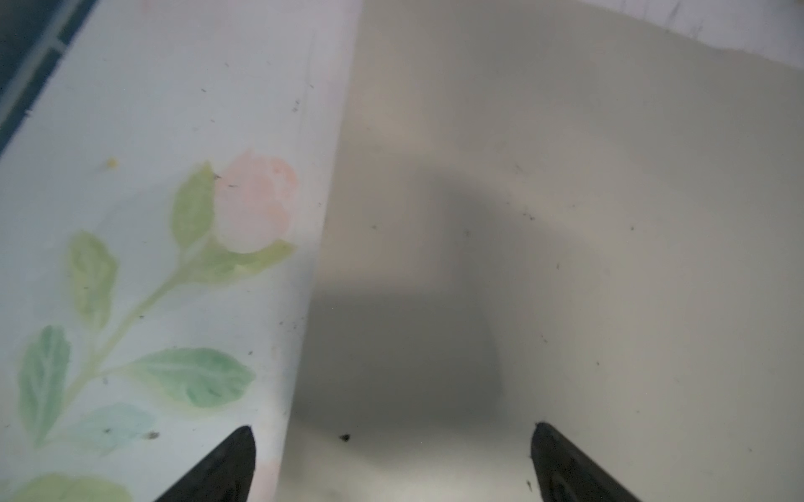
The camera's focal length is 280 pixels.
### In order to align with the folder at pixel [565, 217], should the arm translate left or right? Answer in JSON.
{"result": "right"}

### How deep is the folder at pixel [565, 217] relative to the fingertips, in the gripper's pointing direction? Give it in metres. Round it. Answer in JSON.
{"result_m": 0.07}

